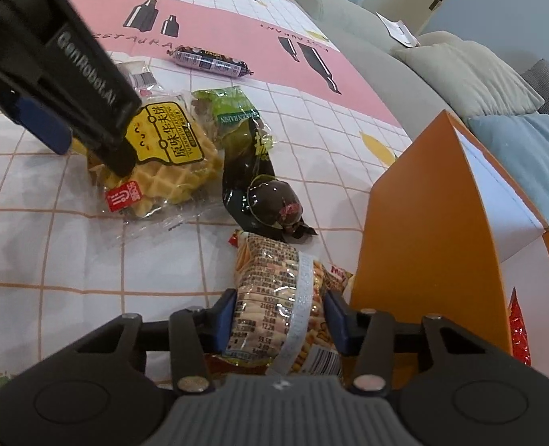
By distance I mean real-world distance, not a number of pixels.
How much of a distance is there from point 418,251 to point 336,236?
8.7 cm

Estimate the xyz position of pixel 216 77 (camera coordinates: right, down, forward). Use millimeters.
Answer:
(-68, -168, 314)

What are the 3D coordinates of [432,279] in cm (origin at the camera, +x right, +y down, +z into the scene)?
(8.3, 2.9, 14.0)

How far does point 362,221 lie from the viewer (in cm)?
27.2

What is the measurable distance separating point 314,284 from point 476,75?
3.618ft

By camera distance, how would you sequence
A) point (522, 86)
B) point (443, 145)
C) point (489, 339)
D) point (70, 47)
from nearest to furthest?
point (70, 47)
point (489, 339)
point (443, 145)
point (522, 86)

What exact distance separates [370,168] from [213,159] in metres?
0.208

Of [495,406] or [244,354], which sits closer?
[495,406]

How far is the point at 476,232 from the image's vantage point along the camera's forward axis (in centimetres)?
12.3

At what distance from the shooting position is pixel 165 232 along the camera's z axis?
0.181 m

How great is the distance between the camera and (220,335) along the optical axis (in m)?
0.093

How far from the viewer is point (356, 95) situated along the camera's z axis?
1.541ft

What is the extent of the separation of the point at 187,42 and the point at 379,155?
0.990ft

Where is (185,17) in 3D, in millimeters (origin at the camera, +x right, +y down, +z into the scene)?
(-153, -346, 402)

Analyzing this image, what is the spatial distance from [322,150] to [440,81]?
2.709 ft

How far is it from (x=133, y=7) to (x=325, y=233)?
1.551 feet

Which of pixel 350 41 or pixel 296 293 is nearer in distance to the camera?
pixel 296 293

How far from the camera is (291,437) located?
0.041m

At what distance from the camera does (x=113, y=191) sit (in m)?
0.154

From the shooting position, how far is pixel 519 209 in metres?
0.258

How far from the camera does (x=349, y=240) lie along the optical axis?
249mm

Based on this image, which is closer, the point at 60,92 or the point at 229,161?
the point at 60,92

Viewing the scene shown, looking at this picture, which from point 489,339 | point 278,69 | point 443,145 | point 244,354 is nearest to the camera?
point 489,339
